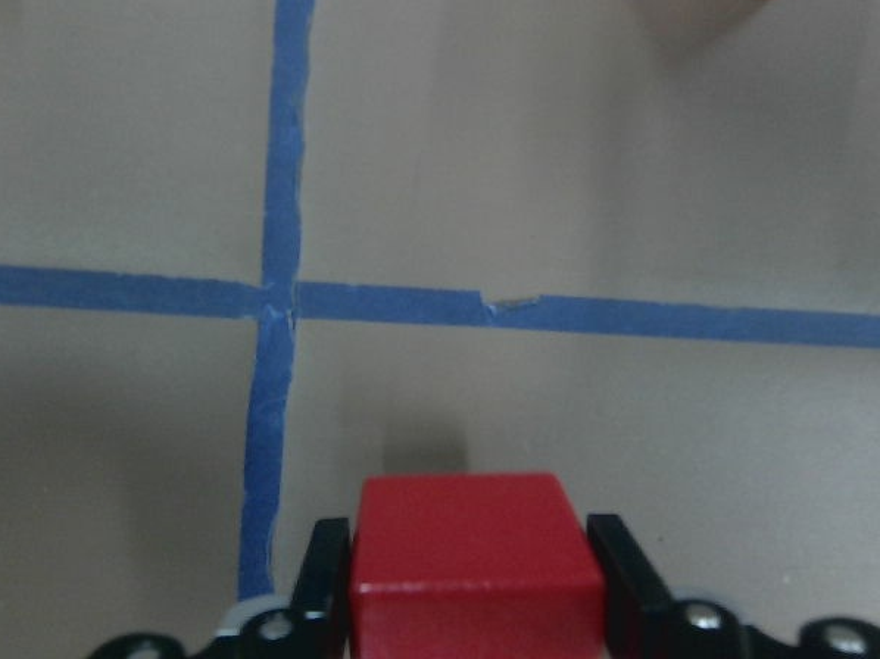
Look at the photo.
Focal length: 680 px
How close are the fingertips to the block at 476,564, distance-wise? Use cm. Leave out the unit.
2.9

